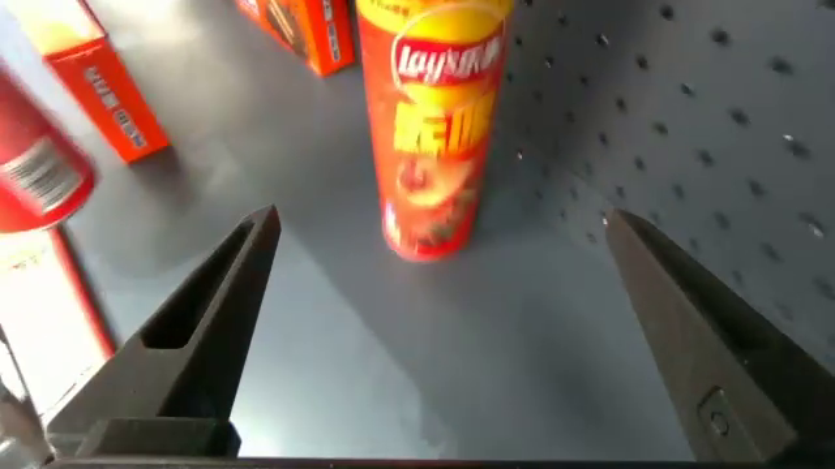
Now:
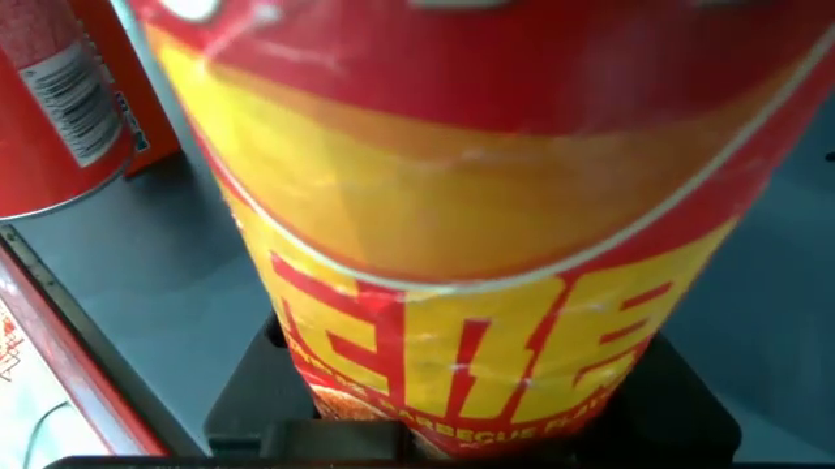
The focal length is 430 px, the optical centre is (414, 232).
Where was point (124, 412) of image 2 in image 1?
[100, 335]
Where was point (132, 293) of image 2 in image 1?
[117, 259]
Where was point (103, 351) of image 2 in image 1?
[95, 294]
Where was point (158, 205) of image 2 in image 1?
[146, 194]
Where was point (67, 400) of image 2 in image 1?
[71, 319]
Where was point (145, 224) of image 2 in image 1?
[134, 208]
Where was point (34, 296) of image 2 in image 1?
[61, 247]
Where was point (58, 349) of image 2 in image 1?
[70, 287]
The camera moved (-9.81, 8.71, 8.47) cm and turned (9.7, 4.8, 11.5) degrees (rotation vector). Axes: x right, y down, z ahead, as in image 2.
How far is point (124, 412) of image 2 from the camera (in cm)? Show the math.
In image 1: (100, 335)
Lens distortion: small
Without the rotation = (100, 335) rotated by (-9.7, -4.8, -11.5) degrees = (54, 502)
Shift in y = 502 - 412 = 90 px
Pixels from centre = 502 - 232 = 270 px
Depth = (focal length * move down - pixels from centre * move ahead) / shift = (430 * 8.71 - 270 * 8.47) / 90 = (3745.3 - 2286.9) / 90 = 1458.4 / 90 = 16.2 cm
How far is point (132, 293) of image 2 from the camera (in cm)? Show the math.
In image 1: (117, 259)
Lens distortion: small
Without the rotation = (117, 259) rotated by (-9.7, -4.8, -11.5) degrees = (68, 407)
Shift in y = 407 - 293 = 114 px
Pixels from centre = 407 - 232 = 175 px
Depth = (focal length * move down - pixels from centre * move ahead) / shift = (430 * 8.71 - 175 * 8.47) / 114 = (3745.3 - 1482.25) / 114 = 2263.05 / 114 = 19.9 cm
